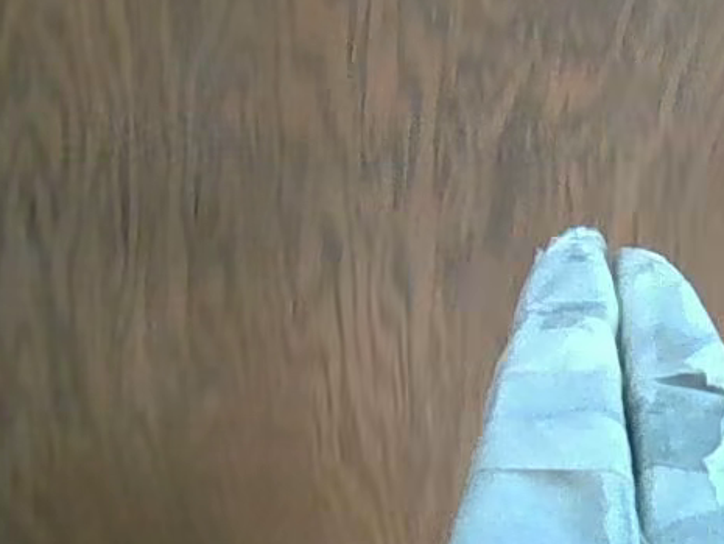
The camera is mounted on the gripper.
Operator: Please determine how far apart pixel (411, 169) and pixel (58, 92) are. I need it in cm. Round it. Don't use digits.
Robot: Twenty centimetres
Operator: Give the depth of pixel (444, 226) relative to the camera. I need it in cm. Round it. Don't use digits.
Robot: Fifty-six centimetres
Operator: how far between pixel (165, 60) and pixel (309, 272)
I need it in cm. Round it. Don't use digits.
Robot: Fourteen centimetres
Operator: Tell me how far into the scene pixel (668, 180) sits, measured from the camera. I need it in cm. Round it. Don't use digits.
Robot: Fifty-four centimetres
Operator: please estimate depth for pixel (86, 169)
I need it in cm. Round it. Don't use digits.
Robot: Fifty-nine centimetres
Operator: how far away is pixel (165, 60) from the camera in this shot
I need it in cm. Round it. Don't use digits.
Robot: Fifty-eight centimetres
